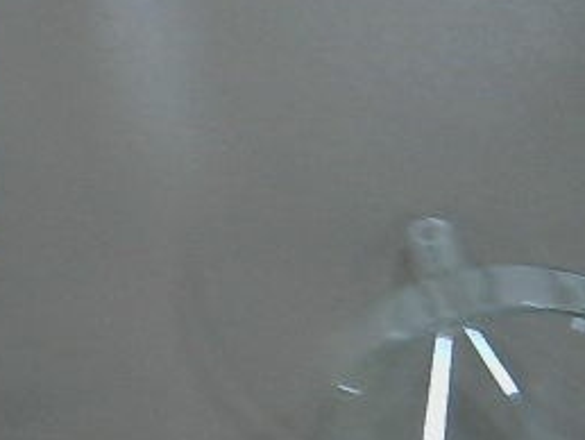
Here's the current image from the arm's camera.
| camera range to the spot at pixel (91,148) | 16 inches. |
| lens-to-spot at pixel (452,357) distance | 16 inches. |
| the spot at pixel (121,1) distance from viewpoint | 17 inches. |
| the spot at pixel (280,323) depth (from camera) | 16 inches. |
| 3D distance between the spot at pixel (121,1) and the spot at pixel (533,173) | 7 inches. |
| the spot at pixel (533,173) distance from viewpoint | 17 inches. |
